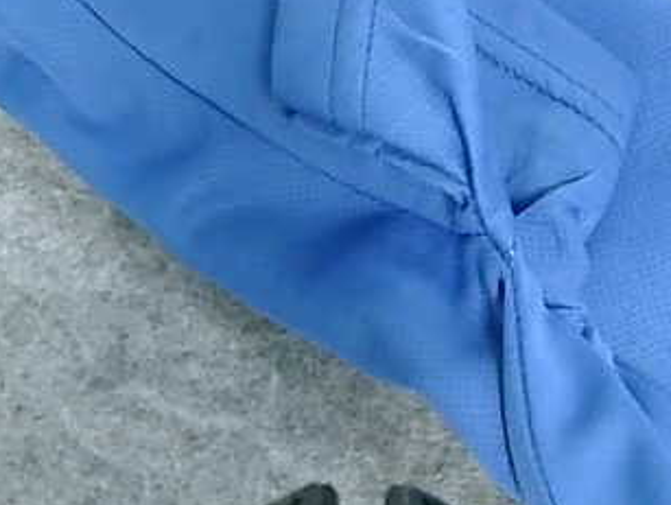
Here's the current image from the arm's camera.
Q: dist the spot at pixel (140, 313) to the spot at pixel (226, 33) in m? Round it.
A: 0.06
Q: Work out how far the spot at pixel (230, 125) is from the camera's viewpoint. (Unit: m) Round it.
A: 0.20
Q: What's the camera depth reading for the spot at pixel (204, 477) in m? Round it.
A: 0.20
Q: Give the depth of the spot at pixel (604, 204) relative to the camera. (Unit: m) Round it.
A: 0.19
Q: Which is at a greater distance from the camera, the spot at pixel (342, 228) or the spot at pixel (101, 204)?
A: spot at pixel (101, 204)
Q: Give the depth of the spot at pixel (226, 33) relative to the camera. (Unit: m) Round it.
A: 0.20
